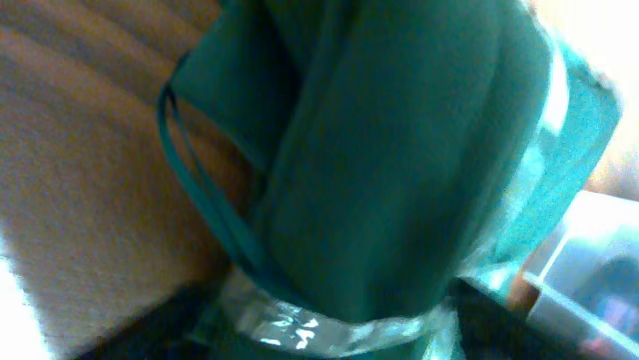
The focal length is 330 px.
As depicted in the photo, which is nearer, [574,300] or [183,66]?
[183,66]

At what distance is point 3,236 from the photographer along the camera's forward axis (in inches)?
2.89

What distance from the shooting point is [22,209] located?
0.239ft

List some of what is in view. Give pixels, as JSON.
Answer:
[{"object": "garment", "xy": [400, 150]}, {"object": "clear band", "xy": [329, 325]}]

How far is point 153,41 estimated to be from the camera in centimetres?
7.6

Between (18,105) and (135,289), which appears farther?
(135,289)

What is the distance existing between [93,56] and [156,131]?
0.020 metres

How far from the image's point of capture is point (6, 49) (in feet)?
0.213

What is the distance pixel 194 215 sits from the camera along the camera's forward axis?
0.306 ft

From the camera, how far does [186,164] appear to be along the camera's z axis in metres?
0.088

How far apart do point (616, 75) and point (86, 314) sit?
278 millimetres

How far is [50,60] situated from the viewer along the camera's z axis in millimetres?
68

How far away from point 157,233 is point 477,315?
0.277ft

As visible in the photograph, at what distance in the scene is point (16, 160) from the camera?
7.0cm

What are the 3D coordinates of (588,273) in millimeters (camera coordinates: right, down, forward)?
(167, 58, 201)

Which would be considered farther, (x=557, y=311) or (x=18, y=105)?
(x=557, y=311)

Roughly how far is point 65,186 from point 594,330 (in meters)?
0.261

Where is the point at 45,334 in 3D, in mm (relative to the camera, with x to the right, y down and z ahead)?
(-72, 40, 84)
